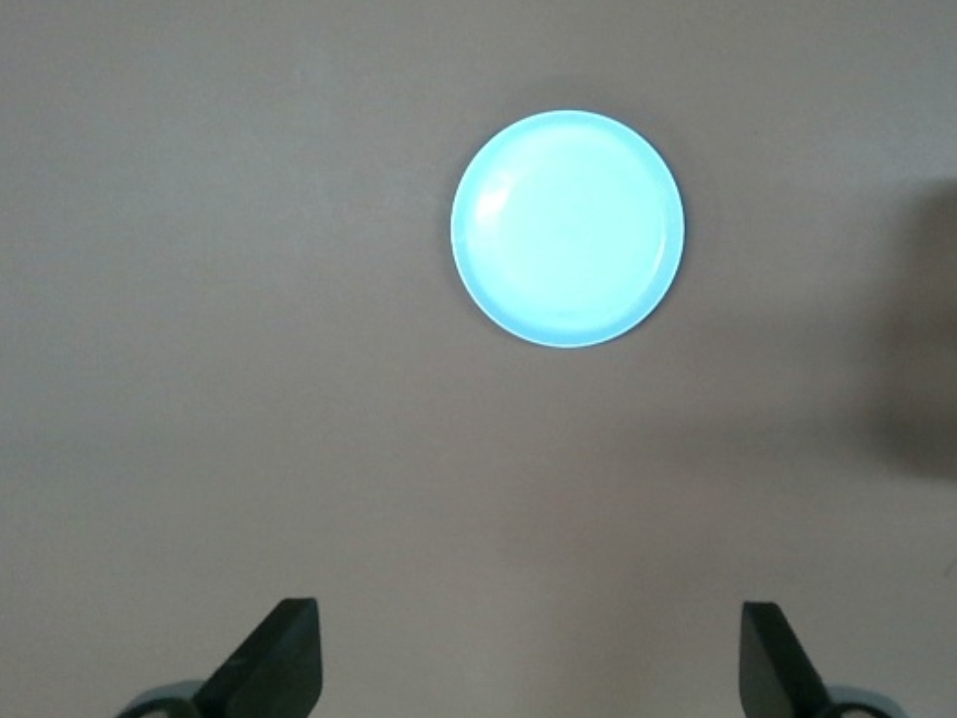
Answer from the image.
1. Quick check: the light-blue plate at (x=565, y=221) wider than 270 millimeters? True or false?
False.
2. How far off is the light-blue plate at (x=565, y=221) from whoever took this picture? Reply in plain English.
I'd say 581 millimeters.
